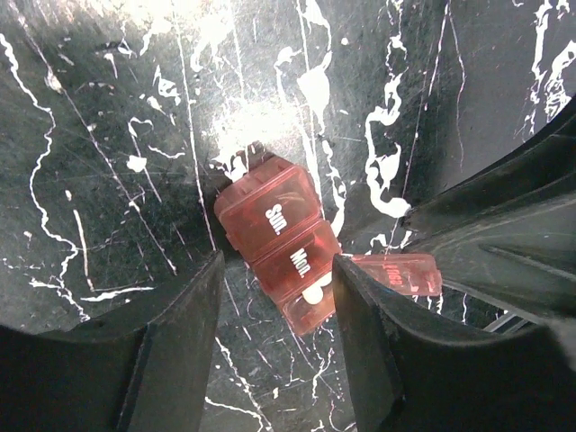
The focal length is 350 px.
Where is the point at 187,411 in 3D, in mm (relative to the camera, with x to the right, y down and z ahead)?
(-24, 50, 91)

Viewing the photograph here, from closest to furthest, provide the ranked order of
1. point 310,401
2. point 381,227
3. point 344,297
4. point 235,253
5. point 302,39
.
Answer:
point 344,297
point 302,39
point 235,253
point 381,227
point 310,401

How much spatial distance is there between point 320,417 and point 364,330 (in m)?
0.202

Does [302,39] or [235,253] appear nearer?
[302,39]

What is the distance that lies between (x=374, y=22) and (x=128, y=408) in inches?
6.43

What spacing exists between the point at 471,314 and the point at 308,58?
0.251 m

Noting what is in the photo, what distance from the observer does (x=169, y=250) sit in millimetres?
153

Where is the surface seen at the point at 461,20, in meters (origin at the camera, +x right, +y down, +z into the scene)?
(0.088, -0.097, 0.170)

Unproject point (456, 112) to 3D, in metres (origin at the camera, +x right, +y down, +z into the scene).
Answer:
(0.096, -0.059, 0.192)

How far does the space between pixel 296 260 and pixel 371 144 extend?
0.071m

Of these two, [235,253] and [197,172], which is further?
[235,253]

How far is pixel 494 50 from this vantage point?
0.612ft

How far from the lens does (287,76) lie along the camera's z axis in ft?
0.475

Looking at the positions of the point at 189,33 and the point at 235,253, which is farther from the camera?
the point at 235,253

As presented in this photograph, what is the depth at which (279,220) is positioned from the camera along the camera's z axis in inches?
5.63

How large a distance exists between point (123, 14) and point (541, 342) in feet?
0.445

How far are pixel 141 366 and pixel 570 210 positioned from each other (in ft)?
0.503

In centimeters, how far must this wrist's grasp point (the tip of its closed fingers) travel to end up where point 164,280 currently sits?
5.2

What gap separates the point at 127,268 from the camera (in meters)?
0.148

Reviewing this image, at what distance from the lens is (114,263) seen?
0.145 meters

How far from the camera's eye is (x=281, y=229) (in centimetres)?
14.5

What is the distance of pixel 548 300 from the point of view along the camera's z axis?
14.6 centimetres

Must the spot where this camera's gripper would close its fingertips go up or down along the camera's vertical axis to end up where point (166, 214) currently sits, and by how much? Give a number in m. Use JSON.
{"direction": "up", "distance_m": 0.020}

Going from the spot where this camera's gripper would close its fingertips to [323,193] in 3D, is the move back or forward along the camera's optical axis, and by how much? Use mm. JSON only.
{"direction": "forward", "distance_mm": 26}

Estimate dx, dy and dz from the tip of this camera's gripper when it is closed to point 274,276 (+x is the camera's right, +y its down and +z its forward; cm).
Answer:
(-0.1, 0.7, 0.4)

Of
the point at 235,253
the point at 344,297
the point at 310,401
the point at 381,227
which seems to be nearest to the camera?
the point at 344,297

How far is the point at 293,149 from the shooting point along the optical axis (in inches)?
6.27
